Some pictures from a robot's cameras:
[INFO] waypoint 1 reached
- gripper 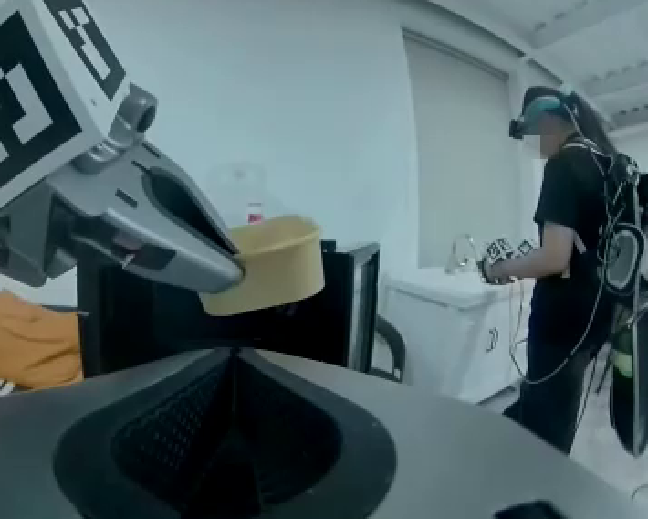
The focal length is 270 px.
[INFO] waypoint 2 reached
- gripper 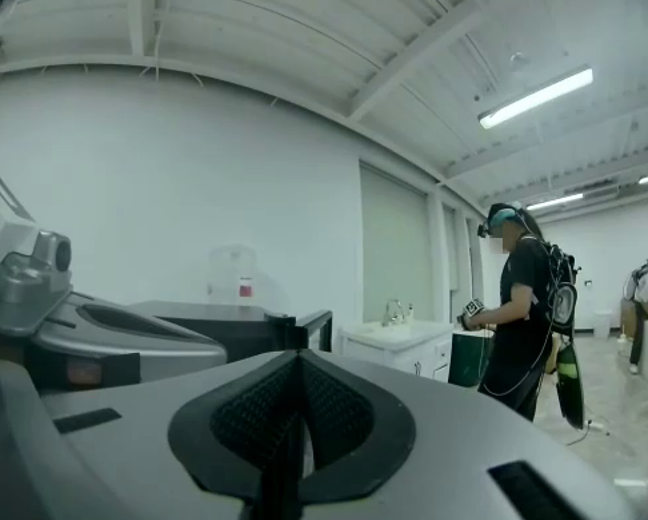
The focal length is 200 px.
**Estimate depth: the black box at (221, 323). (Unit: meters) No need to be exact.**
~0.3 m.

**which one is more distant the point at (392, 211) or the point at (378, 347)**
The point at (392, 211).

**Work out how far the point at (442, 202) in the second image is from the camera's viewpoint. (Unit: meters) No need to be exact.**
~3.0 m.

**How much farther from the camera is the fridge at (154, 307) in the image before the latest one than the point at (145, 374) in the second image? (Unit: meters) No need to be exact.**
0.3 m.

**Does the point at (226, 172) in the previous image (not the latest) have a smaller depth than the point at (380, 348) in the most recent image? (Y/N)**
Y.

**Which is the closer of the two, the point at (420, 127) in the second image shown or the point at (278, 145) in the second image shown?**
The point at (278, 145) in the second image shown.

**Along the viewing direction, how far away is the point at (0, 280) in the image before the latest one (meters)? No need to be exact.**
~0.8 m.

